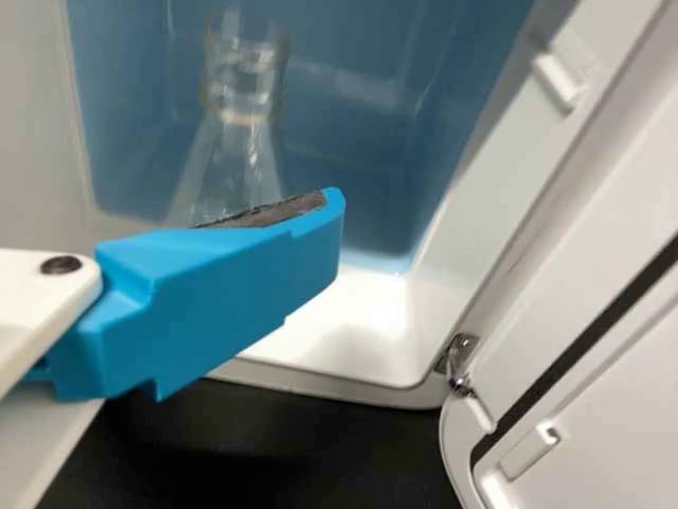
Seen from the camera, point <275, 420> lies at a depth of 9.8 inches.
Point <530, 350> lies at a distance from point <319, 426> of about 4.8 inches.
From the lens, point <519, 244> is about 7.2 inches away.
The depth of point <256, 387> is 10.2 inches.
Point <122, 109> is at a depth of 11.4 inches.
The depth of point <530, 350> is 7.4 inches.
